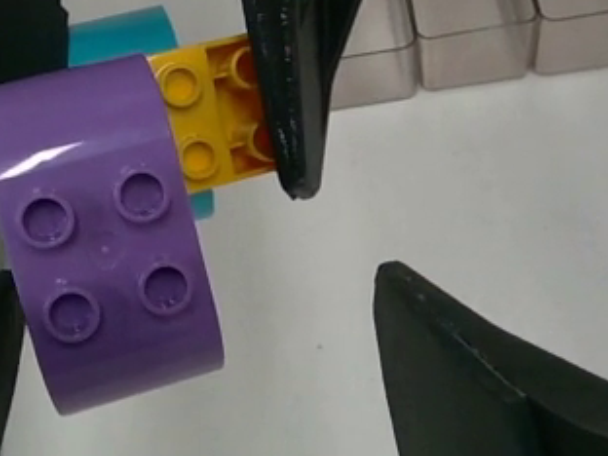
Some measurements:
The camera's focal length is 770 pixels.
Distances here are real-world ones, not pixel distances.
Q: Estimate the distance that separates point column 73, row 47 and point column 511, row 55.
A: 391 mm or so.
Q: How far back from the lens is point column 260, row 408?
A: Point column 260, row 408 sits about 482 mm away.
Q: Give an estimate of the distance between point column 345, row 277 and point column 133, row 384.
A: Best guess: 379 mm.
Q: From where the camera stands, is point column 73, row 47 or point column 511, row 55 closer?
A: Point column 73, row 47 is nearer.
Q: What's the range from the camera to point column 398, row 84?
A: 546 mm.
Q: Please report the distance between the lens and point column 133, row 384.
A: Its depth is about 137 mm.
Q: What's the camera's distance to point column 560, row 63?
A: 540 mm or so.
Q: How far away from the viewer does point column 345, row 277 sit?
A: It's 511 mm away.
